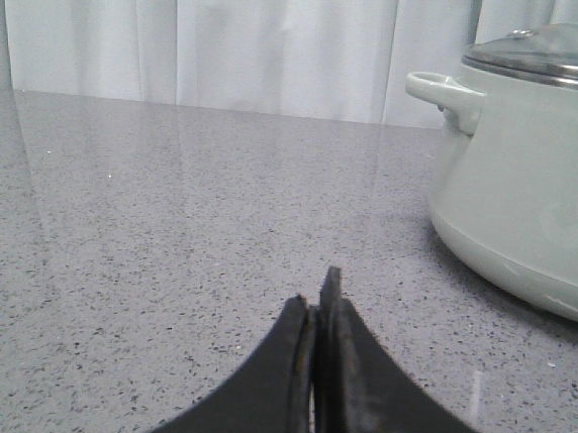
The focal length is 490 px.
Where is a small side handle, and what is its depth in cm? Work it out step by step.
Position in the image: (444, 95)
Edges: (405, 81), (479, 116)
Size in the image = √((479 - 405)² + (116 - 81)²) = 82 px
Actual size ≈ 5.3 cm
Depth = focal length × actual size / size in the image = 490 × 5.3 / 82 = 31.7 cm
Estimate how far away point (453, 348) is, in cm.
26.1
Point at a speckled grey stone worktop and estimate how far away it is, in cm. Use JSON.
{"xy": [181, 232], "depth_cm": 36.2}
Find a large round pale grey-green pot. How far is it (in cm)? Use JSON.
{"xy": [547, 202], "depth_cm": 26.0}
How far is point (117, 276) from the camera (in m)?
0.301
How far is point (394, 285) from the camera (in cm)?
31.7
